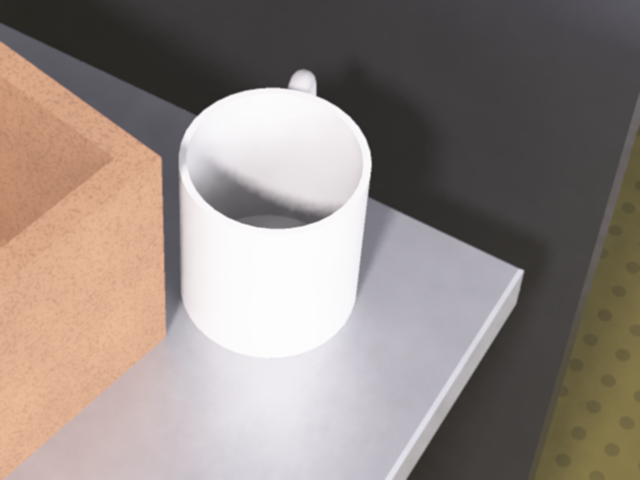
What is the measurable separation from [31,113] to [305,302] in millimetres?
137

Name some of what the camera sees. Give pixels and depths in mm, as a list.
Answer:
- mug (272,186): 793 mm

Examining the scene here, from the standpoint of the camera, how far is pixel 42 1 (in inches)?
39.59

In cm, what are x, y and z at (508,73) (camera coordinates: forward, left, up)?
(85.1, -9.0, 8.0)

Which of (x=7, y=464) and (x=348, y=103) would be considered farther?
(x=348, y=103)

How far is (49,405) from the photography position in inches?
28.30

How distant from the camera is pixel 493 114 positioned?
0.877 m

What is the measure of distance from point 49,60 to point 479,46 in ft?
0.683

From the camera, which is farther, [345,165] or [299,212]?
[299,212]

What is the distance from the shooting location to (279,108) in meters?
0.752

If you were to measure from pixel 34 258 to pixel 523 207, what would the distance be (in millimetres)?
343

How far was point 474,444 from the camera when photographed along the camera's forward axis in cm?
109.7

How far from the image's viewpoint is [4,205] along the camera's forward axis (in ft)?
2.527

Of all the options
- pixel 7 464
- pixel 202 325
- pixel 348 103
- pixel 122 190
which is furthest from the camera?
pixel 348 103

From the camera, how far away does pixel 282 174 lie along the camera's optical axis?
786 millimetres

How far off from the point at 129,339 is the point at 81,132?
104mm

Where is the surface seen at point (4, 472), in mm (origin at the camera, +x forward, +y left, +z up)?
(721, 128, -94)

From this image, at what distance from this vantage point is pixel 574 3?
2.618 ft
